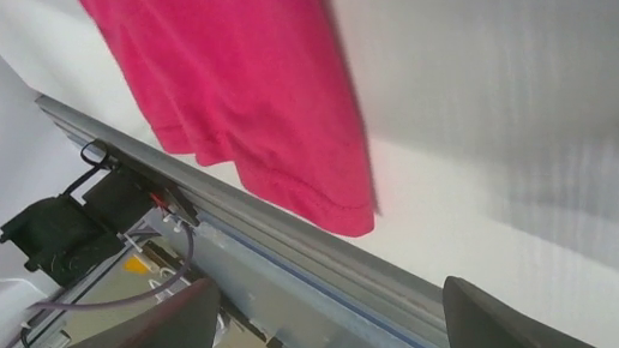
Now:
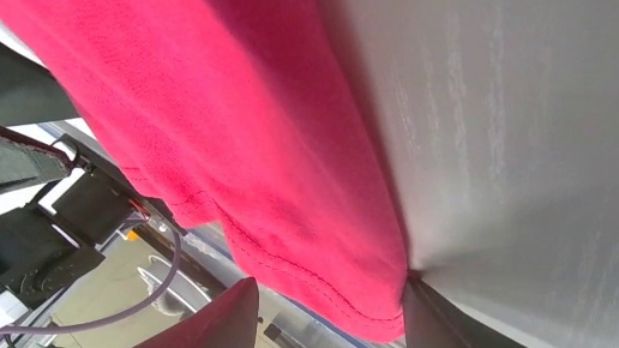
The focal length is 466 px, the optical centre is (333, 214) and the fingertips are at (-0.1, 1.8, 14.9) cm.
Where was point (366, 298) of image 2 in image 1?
[337, 185]
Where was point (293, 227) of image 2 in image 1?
[285, 139]
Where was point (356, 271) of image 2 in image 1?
[329, 163]
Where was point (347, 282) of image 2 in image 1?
[323, 176]
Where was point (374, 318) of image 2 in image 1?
[345, 206]
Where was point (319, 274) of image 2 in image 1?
[304, 179]
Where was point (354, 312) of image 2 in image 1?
[330, 204]
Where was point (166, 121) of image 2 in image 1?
[196, 53]
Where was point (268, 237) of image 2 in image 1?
[267, 153]
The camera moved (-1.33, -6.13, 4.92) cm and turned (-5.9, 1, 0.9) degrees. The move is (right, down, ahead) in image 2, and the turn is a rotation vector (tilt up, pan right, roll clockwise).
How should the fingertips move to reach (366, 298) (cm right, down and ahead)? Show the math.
Match in image 1: (337, 185)
Lens distortion: small
Corrected for the turn = (337, 185) rotated by (5.9, -1, -0.9) degrees = (328, 136)
Parallax in y = 136 - 298 = -162 px
Pixels from centre = 136 - 214 = -78 px
Depth = (focal length × move down - pixels from centre × move ahead) / parallax = (466 × (-6.13) - (-78) × 4.92) / (-162) = (-2856.58 - (-383.76)) / (-162) = -2472.82 / (-162) = 15.3 cm
Right of the camera = (x - centre x) × depth / focal length = (366 - 333) × 15.3 / 466 = 1.1 cm
Down from the camera = (y - centre y) × depth / focal length = (298 - 214) × 15.3 / 466 = 2.8 cm
Offset = (right, down, depth) - fingertips = (1.1, 2.8, 15.3) - (-0.1, 1.8, 14.9) = (1.2, 1.0, 0.4) cm
Between the fingers? yes
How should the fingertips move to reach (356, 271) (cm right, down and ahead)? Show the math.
Match in image 1: (329, 163)
Lens distortion: small
Corrected for the turn = (329, 163) rotated by (5.9, -1, -0.9) degrees = (320, 114)
Parallax in y = 114 - 271 = -157 px
Pixels from centre = 114 - 214 = -100 px
Depth = (focal length × move down - pixels from centre × move ahead) / parallax = (466 × (-6.13) - (-100) × 4.92) / (-157) = (-2856.58 - (-492)) / (-157) = -2364.58 / (-157) = 15.1 cm
Right of the camera = (x - centre x) × depth / focal length = (356 - 333) × 15.1 / 466 = 0.7 cm
Down from the camera = (y - centre y) × depth / focal length = (271 - 214) × 15.1 / 466 = 1.8 cm
Offset = (right, down, depth) - fingertips = (0.7, 1.8, 15.1) - (-0.1, 1.8, 14.9) = (0.8, 0.0, 0.2) cm
Between the fingers? yes
